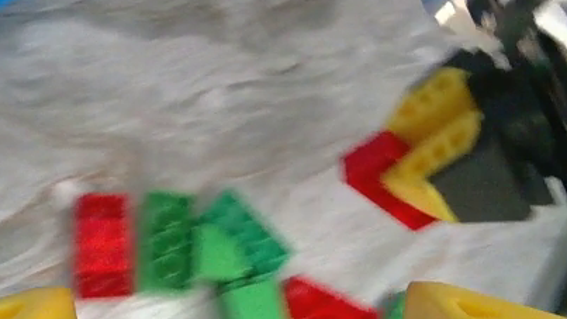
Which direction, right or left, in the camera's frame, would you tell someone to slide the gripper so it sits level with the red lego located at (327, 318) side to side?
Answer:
right
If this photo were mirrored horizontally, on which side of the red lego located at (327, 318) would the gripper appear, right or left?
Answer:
right
